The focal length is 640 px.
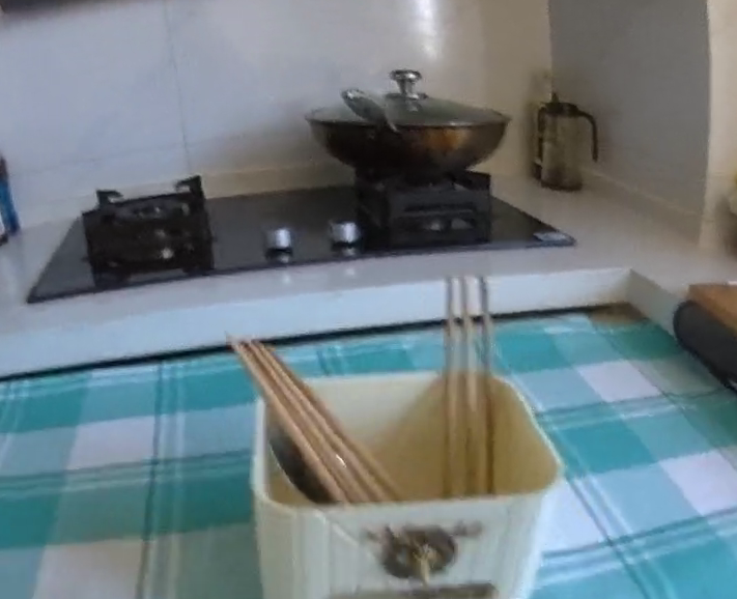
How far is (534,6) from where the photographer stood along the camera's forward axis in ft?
4.130

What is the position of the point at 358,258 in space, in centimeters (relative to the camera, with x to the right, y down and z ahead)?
(-1.2, -5.2, 82.3)

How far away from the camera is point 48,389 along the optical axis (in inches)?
24.82

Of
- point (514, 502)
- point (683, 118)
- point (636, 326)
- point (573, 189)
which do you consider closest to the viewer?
point (514, 502)

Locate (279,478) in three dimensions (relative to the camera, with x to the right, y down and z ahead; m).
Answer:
(-0.052, 0.106, 0.368)

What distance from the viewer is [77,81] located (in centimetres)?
106.6

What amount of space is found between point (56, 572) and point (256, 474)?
8.20 inches

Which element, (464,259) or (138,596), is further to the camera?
(464,259)

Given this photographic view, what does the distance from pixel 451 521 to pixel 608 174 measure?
1.049 meters

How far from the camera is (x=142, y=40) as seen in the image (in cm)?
108.0

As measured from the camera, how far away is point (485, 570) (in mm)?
313

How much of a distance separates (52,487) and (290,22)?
3.198 feet

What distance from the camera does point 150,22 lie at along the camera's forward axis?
107.1 centimetres

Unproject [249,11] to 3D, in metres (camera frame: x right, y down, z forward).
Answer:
(-0.191, -0.551, 1.118)

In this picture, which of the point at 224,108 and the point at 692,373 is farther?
the point at 224,108

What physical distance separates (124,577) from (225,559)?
0.240ft

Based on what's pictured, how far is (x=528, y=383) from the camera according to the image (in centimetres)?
65.0

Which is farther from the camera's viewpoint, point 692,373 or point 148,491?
point 692,373

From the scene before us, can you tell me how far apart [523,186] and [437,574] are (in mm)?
1062

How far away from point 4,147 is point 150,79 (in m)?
0.308

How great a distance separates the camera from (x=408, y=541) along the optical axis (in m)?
0.296

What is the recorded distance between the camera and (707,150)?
906mm

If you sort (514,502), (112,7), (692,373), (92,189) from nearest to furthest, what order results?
1. (514,502)
2. (692,373)
3. (112,7)
4. (92,189)
